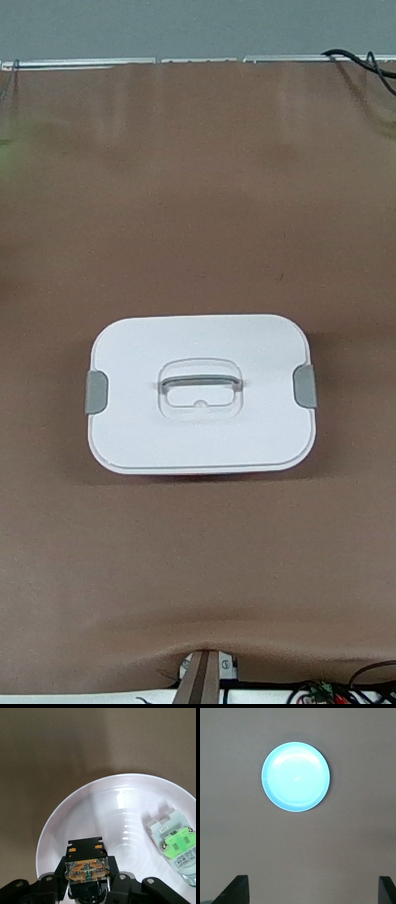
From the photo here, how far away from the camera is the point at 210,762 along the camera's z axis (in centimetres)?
66.4

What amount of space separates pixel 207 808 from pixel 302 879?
1.147ft

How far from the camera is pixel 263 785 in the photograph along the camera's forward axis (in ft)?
2.023

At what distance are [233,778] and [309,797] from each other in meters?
0.225

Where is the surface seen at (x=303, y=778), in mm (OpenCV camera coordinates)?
(15, -75, 601)

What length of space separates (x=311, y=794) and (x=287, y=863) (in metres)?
0.218

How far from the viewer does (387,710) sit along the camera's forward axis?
1.744 ft

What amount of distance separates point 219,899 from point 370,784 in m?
0.513

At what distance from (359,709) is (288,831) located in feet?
1.251

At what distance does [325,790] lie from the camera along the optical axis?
22.98 inches

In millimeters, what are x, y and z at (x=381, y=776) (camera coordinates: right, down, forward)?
(220, -78, 559)

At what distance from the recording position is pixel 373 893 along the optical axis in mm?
609

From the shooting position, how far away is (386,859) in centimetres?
58.7

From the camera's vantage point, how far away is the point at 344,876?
2.039 feet

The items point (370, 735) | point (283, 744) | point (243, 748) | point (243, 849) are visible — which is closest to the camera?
point (370, 735)

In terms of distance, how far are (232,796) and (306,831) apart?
9.28 inches

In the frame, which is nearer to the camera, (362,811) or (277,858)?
(362,811)

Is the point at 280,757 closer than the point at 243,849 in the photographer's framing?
Yes

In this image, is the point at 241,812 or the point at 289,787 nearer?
the point at 289,787

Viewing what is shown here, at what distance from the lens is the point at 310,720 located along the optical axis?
1.905 feet

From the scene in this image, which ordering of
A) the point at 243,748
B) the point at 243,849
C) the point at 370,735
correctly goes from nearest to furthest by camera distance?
the point at 370,735
the point at 243,748
the point at 243,849

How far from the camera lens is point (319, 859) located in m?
0.631

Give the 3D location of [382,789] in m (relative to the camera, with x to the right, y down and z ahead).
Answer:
(0.225, -0.045, 0.562)
